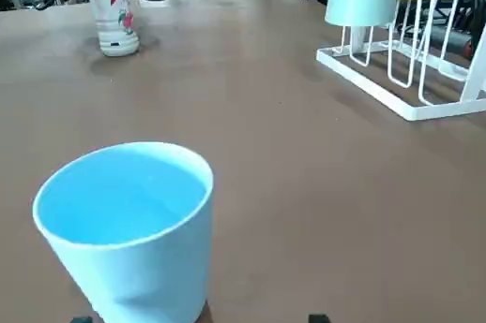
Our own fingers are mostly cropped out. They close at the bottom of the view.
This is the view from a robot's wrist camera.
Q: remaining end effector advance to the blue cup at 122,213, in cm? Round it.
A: 5 cm
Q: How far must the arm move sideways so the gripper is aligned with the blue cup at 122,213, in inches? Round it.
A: left 2 in
